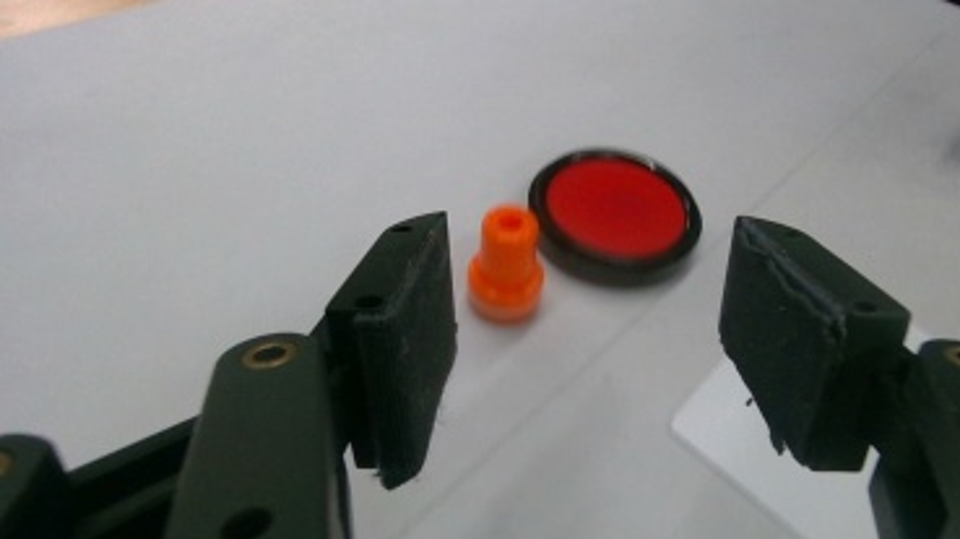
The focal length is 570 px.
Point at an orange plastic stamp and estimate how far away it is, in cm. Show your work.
Pixel: (503, 269)
Opposite edges: (506, 207), (506, 321)
Span in the image = 321 - 207 = 114 px
Actual span ~ 3.8 cm
Depth = focal length * actual span / span in the image = 570 * 3.8 / 114 = 19.0 cm
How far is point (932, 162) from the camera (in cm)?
29.2
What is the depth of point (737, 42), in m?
0.345
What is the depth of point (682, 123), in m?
0.283
